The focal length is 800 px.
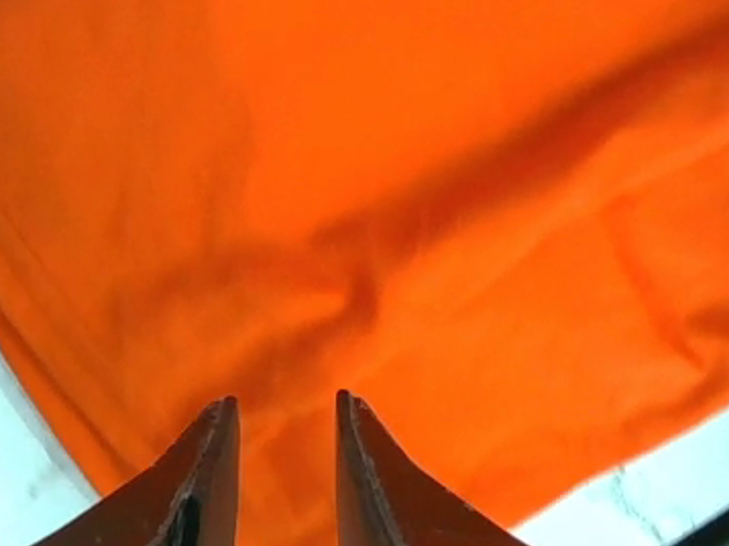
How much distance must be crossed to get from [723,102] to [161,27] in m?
0.183

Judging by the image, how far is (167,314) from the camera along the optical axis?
22.7cm

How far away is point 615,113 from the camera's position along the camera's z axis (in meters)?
0.261

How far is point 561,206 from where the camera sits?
10.26 inches

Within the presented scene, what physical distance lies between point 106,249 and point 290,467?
0.366ft

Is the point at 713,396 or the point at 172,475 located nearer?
the point at 172,475

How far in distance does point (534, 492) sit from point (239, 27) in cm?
23.8

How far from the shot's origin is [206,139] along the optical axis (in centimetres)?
21.1

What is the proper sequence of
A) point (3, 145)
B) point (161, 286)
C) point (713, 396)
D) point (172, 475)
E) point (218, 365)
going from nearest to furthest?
point (172, 475)
point (3, 145)
point (161, 286)
point (218, 365)
point (713, 396)

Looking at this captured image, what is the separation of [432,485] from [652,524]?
0.371m

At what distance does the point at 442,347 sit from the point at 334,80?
0.362ft

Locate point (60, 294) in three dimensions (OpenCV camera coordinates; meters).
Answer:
(-0.082, 0.006, 0.209)

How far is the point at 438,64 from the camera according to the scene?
23.8cm

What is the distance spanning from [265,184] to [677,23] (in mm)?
149

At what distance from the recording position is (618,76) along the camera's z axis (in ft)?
0.882

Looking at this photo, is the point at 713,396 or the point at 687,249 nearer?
the point at 687,249

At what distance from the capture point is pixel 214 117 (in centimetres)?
21.0

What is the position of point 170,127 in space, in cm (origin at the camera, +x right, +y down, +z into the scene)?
(-5.1, -3.8, 20.5)

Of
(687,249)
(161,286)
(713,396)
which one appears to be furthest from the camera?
(713,396)

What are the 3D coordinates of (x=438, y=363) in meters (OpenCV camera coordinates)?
(0.026, 0.033, 0.293)

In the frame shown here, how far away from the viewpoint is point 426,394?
0.298 metres

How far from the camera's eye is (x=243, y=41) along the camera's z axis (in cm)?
20.5

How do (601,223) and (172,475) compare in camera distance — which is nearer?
(172,475)
